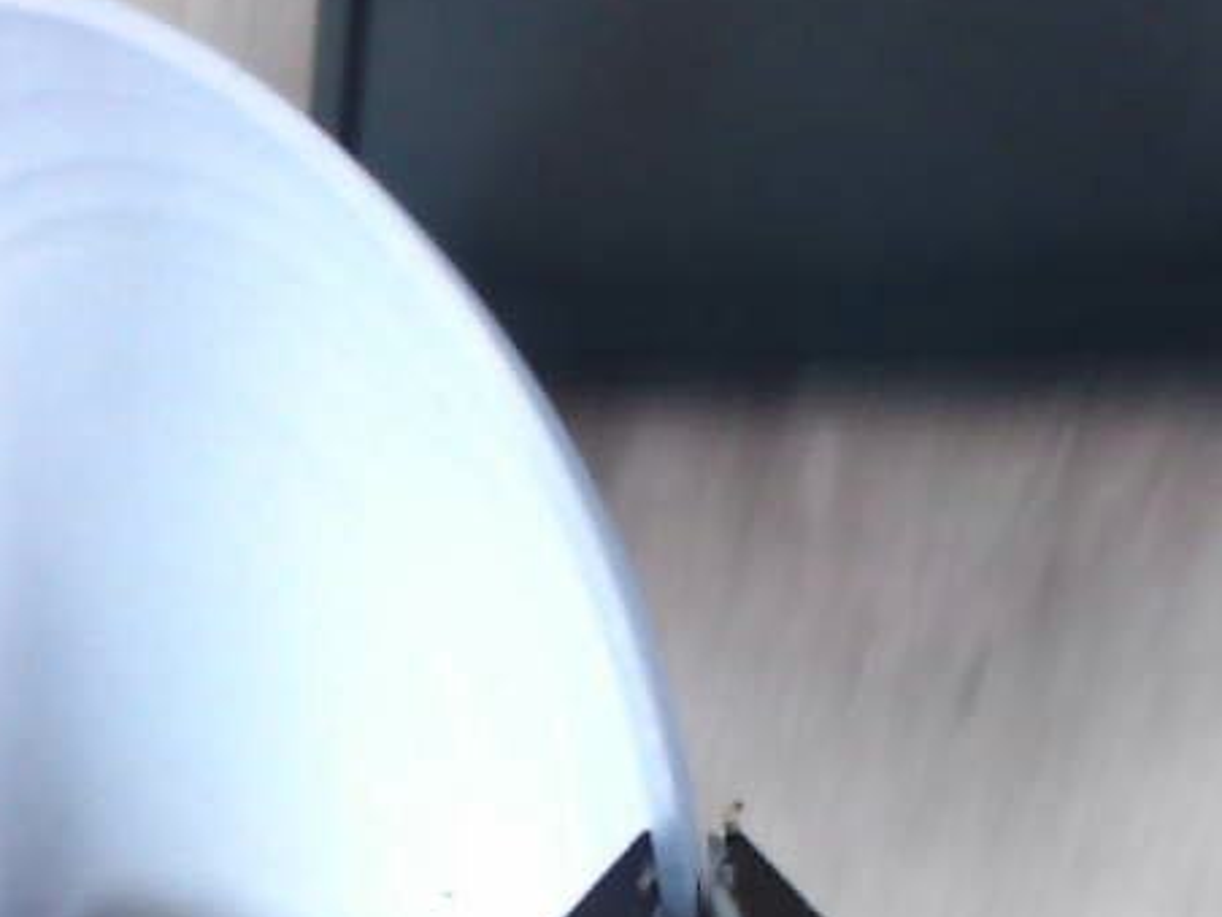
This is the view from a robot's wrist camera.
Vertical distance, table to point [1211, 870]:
0 millimeters.
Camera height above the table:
245 millimeters.
